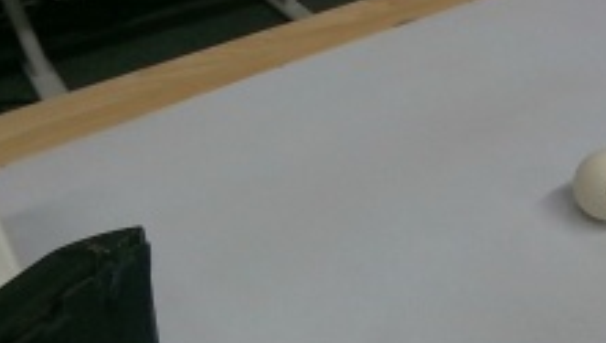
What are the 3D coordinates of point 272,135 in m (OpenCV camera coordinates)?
(-0.018, -0.022, 0.402)

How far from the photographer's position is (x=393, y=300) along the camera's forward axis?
11.24 inches

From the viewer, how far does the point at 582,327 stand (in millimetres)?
262

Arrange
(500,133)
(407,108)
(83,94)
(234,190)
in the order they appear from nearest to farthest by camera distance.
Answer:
(234,190), (500,133), (407,108), (83,94)

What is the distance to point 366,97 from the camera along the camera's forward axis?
0.432 metres

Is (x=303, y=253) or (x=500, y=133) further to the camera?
(x=500, y=133)

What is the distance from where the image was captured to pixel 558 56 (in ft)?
1.507

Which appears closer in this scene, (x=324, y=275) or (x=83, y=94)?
(x=324, y=275)

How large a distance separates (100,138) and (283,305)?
0.633ft

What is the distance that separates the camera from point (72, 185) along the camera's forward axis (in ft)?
1.239

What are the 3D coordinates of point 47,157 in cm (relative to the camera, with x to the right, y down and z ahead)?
(-15.7, -0.7, 40.1)

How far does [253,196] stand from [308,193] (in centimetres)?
3.2

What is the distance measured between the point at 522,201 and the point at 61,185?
0.273m

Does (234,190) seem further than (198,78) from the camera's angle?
No

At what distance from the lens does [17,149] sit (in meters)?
0.450

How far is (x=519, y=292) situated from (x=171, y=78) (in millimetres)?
339

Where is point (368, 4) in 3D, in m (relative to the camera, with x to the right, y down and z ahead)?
(0.066, -0.161, 0.592)

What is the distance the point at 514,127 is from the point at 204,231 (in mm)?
212

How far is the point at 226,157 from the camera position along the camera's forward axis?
388 mm

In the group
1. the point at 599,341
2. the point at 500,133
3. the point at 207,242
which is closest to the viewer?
the point at 599,341

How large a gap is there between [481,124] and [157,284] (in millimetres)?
229

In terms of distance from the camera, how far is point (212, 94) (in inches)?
17.59

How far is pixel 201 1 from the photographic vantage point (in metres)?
2.245
